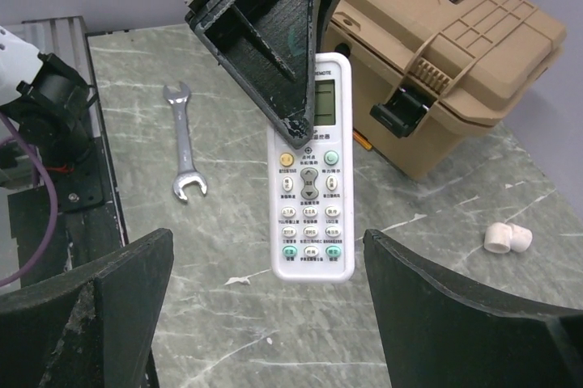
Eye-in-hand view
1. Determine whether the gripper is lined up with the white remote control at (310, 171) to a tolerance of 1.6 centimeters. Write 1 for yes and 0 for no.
0
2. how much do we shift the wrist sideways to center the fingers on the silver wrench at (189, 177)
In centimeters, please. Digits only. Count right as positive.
-12.9
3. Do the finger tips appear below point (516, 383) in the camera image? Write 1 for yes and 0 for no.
0
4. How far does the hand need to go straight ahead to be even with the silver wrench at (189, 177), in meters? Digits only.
0.266
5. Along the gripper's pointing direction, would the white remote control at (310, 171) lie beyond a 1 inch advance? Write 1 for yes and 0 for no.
1
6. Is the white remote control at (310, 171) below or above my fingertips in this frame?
above
